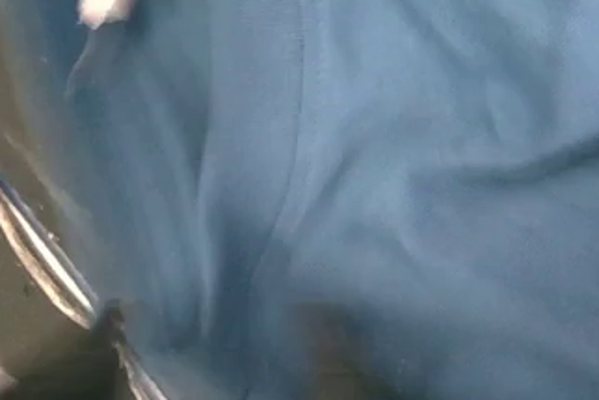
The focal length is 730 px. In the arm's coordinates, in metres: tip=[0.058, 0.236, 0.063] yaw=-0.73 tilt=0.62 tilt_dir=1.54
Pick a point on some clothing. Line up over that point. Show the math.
Clothing: pixel (456, 75)
Spot straight below the gripper: (301, 227)
Error right in the picture ≈ 0.033 m
Error up in the picture ≈ 0.042 m
Picture right, in the arm's axes = (cos(yaw), sin(yaw)) = (cos(-0.73), sin(-0.73)) = (0.745, -0.667)
Picture up, in the arm's axes = (-sin(yaw), cos(yaw)) = (0.667, 0.745)
Move = error right * picture right + error up * picture up = 0.033 * (0.745, -0.667) + 0.042 * (0.667, 0.745) = (0.053, 0.009) m
New position = tip + move = (0.058, 0.236) + (0.053, 0.009) = (0.111, 0.245) m
Length of the move = sqrt(0.053^2 + 0.009^2) = 0.054 m
Already lined up (within 0.02 m)? 0.054 >= 0.02, so no
